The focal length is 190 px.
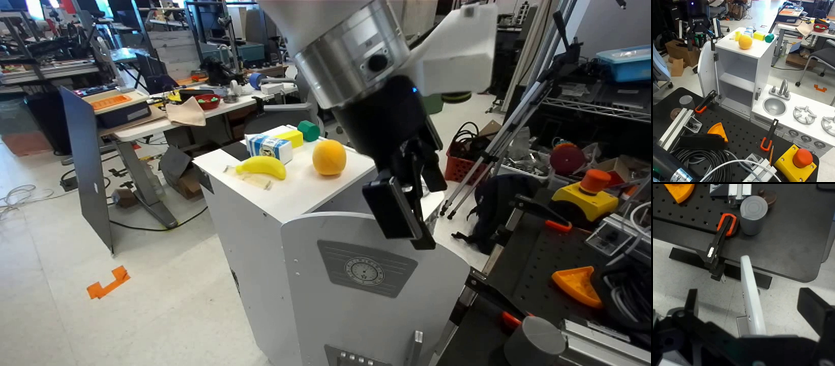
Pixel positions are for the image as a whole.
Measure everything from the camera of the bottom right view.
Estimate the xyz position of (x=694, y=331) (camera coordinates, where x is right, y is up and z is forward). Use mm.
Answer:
(-25, -28, 89)

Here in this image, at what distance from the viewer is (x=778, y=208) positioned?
0.374 m

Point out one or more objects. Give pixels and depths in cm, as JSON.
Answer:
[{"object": "flat black table", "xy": [781, 247], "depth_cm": 36.3}, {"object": "black-and-orange clamp", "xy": [718, 243], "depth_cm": 32.6}]

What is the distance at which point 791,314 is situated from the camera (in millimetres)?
1074

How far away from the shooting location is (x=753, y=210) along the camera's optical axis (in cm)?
30.7

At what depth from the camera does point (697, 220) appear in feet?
1.178

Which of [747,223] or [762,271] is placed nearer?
[747,223]

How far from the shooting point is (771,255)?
36.0 cm

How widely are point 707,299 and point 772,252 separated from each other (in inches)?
30.88

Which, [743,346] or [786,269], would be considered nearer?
[743,346]

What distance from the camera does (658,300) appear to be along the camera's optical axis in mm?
1065

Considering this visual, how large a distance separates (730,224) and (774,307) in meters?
0.806

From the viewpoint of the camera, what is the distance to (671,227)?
367 mm

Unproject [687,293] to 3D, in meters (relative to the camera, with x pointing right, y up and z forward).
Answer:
(-0.341, -0.112, 1.074)

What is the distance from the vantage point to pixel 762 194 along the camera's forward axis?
347mm

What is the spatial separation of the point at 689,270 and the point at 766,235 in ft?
2.668

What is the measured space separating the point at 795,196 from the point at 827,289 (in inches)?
32.07

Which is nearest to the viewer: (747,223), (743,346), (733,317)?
(743,346)
